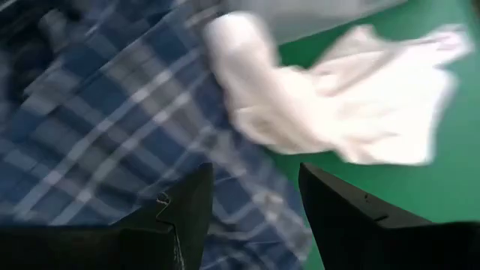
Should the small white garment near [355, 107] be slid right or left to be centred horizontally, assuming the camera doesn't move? left
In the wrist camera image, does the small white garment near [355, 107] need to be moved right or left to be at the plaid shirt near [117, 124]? left
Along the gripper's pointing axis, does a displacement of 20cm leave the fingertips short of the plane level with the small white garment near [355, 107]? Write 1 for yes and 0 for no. 0
